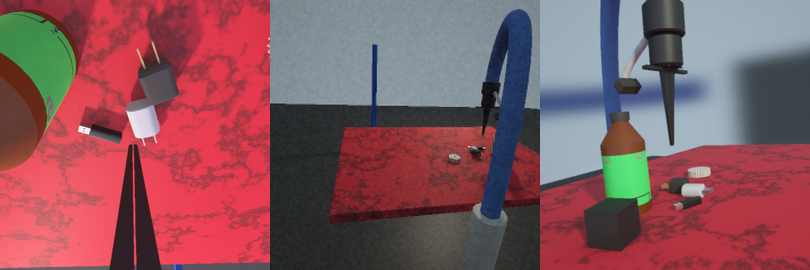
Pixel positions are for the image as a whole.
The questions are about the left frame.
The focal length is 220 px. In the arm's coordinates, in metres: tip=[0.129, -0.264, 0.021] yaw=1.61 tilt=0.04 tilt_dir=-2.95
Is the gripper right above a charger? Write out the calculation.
Charger: pixel (142, 119)
Going straight down, the gripper lands at: (132, 87)
Offset right in the image ~ 0.009 m
Offset up in the image ~ -0.023 m
Image right, in the arm's axes = (cos(yaw), sin(yaw)) = (cos(1.61), sin(1.61)) = (-0.039, 0.999)
Image up, in the arm's axes = (-sin(yaw), cos(yaw)) = (-0.999, -0.039)
Move = offset right * image right + offset up * image up = 0.009 * (-0.039, 0.999) + (-0.023) * (-0.999, -0.039) = (0.023, 0.010) m
Target = tip + move = (0.129, -0.264) + (0.023, 0.010) = (0.152, -0.254) m
Distance to move = sqrt(0.023**2 + 0.010**2) = 0.025 m
Lined up (within 0.02 m)? 0.025 >= 0.02, so no
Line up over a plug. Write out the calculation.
Plug: pixel (157, 79)
Going straight down, the gripper lands at: (132, 87)
Offset right in the image ~ 0.021 m
Offset up in the image ~ 0.017 m
Image right, in the arm's axes = (cos(yaw), sin(yaw)) = (cos(1.61), sin(1.61)) = (-0.039, 0.999)
Image up, in the arm's axes = (-sin(yaw), cos(yaw)) = (-0.999, -0.039)
Move = offset right * image right + offset up * image up = 0.021 * (-0.039, 0.999) + 0.017 * (-0.999, -0.039) = (-0.018, 0.020) m
Target = tip + move = (0.129, -0.264) + (-0.018, 0.020) = (0.111, -0.244) m
Distance to move = sqrt((-0.018)**2 + 0.020**2) = 0.027 m
Lined up before moving (within 0.02 m)? 0.027 >= 0.02, so no
